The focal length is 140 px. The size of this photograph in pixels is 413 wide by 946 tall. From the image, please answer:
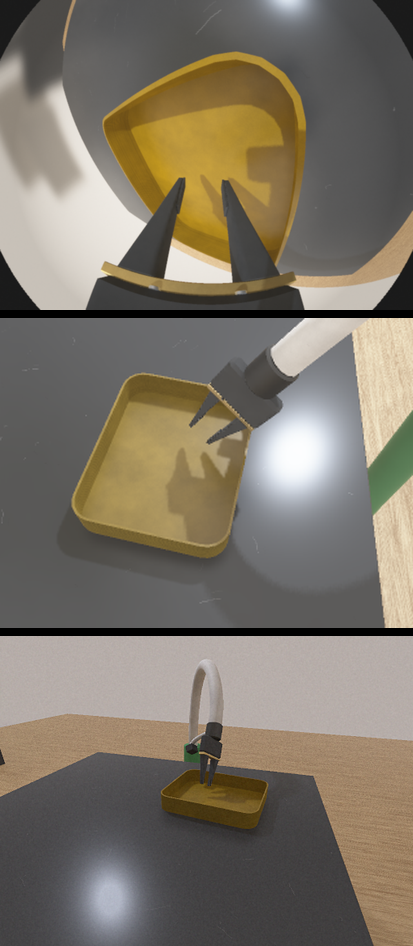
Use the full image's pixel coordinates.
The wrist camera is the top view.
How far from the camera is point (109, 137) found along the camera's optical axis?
0.168 metres

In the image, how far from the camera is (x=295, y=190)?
0.206 ft

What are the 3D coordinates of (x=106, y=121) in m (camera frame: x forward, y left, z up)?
(0.147, 0.130, 0.043)

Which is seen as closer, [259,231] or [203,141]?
[203,141]

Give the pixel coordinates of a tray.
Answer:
(215, 146)

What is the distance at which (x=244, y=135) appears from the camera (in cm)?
11.0

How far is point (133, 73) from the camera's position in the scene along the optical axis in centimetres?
13.7

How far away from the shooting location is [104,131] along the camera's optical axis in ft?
0.518

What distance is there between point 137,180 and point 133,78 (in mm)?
154

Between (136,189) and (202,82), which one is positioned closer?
(202,82)

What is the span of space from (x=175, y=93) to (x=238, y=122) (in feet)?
0.212

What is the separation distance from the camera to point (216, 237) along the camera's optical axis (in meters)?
0.248

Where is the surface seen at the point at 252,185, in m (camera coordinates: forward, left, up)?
(0.133, -0.045, -0.030)

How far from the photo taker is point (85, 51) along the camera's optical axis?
0.553 ft

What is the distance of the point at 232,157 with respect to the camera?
0.128 metres

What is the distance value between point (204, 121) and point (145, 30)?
0.121m

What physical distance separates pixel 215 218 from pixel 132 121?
0.193 m
